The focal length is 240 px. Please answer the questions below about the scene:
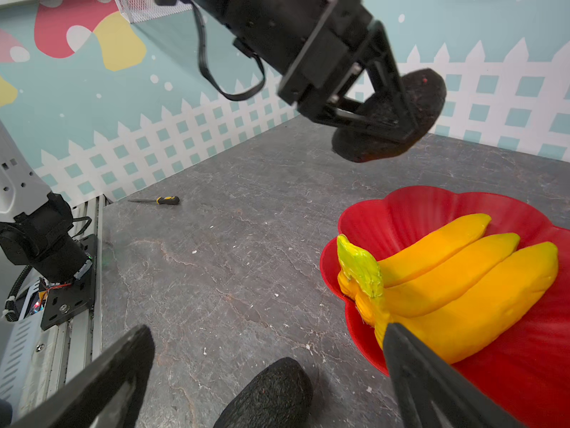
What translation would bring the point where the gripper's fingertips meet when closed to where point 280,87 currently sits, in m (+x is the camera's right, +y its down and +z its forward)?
(0.005, -0.126, 0.062)

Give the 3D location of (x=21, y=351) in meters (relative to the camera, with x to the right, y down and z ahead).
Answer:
(-0.363, 0.178, 0.310)

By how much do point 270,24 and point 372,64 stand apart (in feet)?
0.235

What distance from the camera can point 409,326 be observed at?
21.6 cm

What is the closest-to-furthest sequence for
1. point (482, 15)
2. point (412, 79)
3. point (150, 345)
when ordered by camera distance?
point (150, 345)
point (412, 79)
point (482, 15)

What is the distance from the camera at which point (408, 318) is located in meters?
0.223

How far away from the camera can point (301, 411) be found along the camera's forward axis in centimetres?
19.5

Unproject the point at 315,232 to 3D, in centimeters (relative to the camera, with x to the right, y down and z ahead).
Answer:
(4.8, 2.6, 38.9)

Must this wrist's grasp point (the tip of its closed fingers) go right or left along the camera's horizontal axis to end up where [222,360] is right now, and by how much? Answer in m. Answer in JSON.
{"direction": "left", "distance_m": 0.063}

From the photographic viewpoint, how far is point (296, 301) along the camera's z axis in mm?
305

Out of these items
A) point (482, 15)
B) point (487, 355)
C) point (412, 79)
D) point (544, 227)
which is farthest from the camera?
point (482, 15)

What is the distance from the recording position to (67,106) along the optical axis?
53.2cm

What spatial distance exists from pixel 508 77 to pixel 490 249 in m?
0.374

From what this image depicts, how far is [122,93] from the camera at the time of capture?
582mm

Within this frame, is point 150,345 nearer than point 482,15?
Yes

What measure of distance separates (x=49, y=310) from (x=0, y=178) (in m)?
0.196

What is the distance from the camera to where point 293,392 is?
197mm

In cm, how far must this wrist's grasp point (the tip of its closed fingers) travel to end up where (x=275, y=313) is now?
21.2

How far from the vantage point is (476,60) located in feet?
1.540

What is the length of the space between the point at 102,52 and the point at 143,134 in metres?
0.194

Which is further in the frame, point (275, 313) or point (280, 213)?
point (280, 213)

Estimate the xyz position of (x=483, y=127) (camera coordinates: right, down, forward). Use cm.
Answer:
(40.2, -16.5, 51.0)

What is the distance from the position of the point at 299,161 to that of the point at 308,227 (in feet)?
0.726

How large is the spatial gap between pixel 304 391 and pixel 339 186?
33.7cm

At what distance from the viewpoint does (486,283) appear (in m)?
0.240

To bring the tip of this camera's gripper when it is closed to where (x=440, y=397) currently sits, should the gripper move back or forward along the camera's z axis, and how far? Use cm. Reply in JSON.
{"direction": "back", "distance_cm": 2.5}
